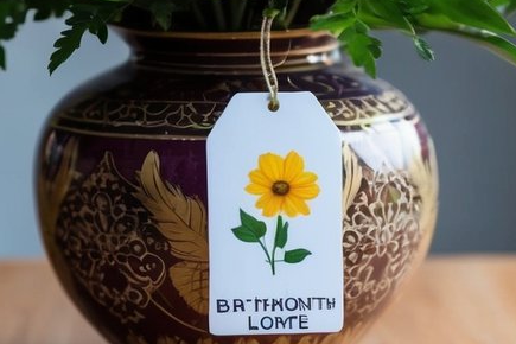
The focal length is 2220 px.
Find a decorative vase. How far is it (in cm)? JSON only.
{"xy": [164, 209], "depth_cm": 92.6}
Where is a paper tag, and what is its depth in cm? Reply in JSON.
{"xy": [273, 216], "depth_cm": 92.1}
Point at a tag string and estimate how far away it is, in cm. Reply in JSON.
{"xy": [267, 63], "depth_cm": 93.3}
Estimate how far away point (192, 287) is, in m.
0.931
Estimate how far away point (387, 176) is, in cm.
95.0
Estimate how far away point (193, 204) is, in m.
0.922
